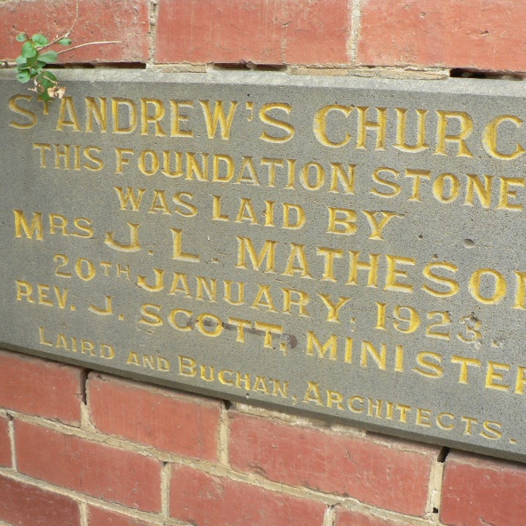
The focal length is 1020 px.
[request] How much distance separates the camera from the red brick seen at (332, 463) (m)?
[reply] Approximately 1.099 metres.
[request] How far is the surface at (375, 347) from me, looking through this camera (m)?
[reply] Estimated at 1.032 metres.
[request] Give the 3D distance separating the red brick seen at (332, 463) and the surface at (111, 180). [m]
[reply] ~0.385 metres
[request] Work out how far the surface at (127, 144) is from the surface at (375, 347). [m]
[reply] My estimate is 0.338 metres.
